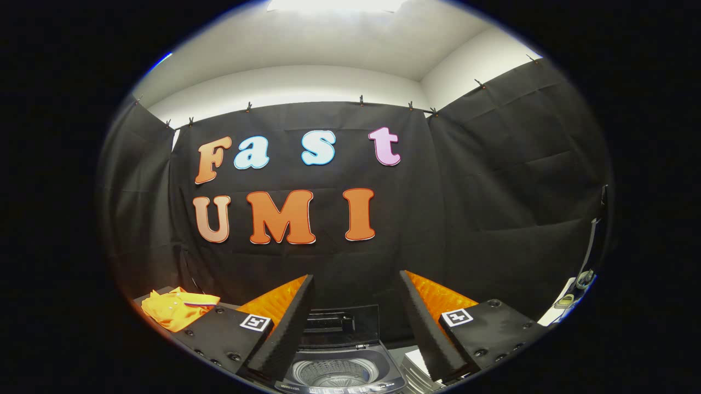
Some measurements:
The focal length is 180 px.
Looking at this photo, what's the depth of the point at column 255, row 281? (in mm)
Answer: 798mm from the camera.
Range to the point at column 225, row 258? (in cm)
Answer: Depth: 77cm.
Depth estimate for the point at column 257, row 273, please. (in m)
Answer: It's about 0.80m away.
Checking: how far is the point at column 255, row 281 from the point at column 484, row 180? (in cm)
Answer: 149cm or so.
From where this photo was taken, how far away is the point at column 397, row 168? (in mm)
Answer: I'd estimate 997mm.
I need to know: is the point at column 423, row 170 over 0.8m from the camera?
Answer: Yes.
